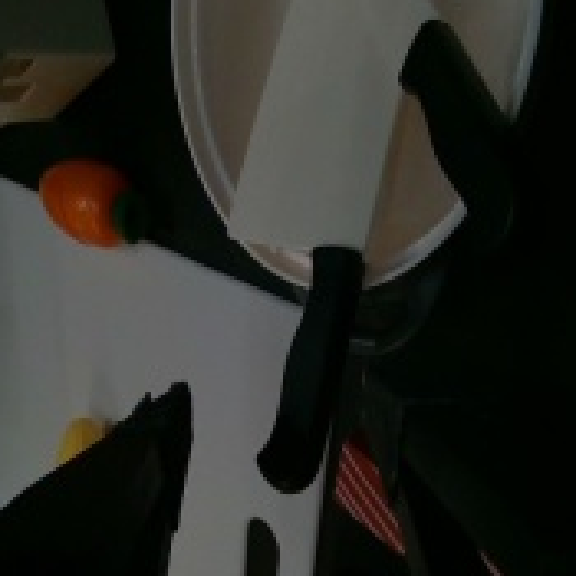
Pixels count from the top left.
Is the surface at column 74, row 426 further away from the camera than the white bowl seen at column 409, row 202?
yep

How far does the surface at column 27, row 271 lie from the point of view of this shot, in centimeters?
around 37.3 cm

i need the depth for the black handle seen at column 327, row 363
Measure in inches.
around 5.4 in

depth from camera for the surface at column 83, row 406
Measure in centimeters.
around 35.9 cm

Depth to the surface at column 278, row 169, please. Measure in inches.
around 6.7 in

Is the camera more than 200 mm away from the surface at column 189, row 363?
yep

